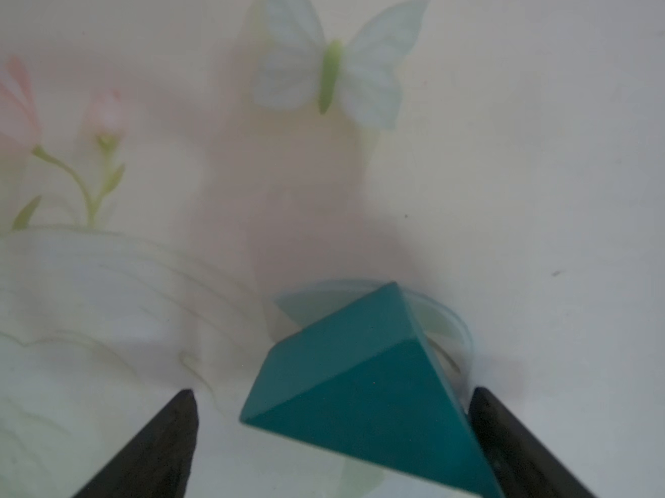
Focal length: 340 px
Input: What's the fingertip-to-target distance if the target is the teal block at (352, 390), in inches?
Output: The teal block at (352, 390) is 1.2 inches away.
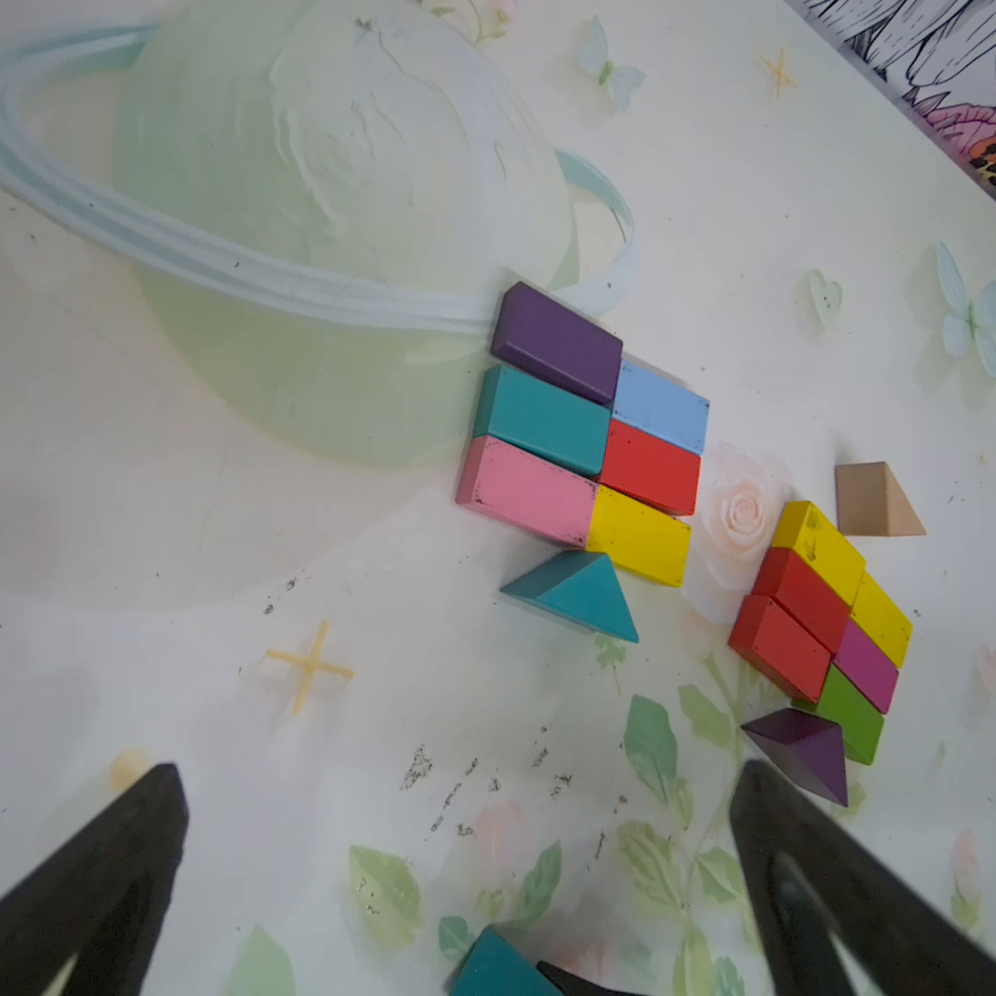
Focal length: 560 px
Input: What's the fingertip-to-target distance if the target is the pink brick at (519, 489), in inches?
Output: The pink brick at (519, 489) is 5.9 inches away.
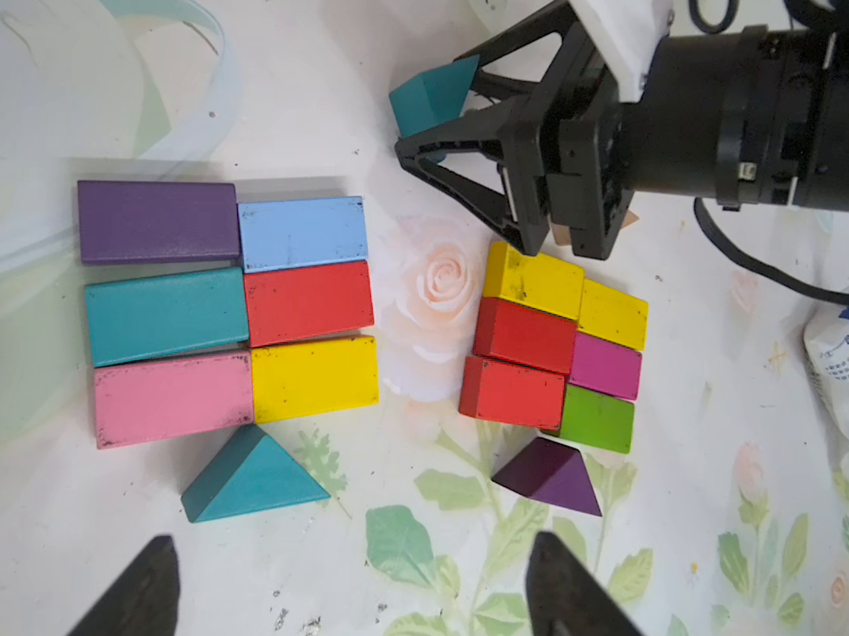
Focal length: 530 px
Input: What's the fingertip-to-target distance if the target is the green brick at (594, 418), in inches?
Output: The green brick at (594, 418) is 10.3 inches away.
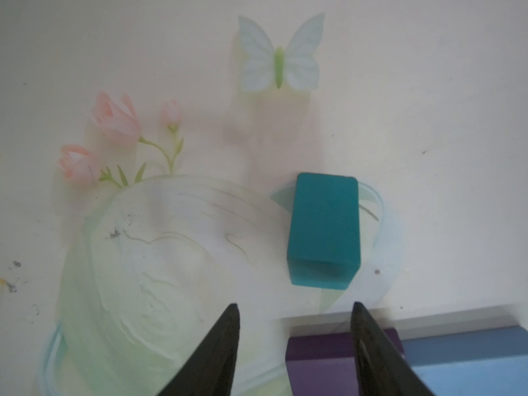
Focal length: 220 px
Input: What's the fingertip-to-target distance if the target is the teal block at (318, 188), in inches?
Output: The teal block at (318, 188) is 2.2 inches away.
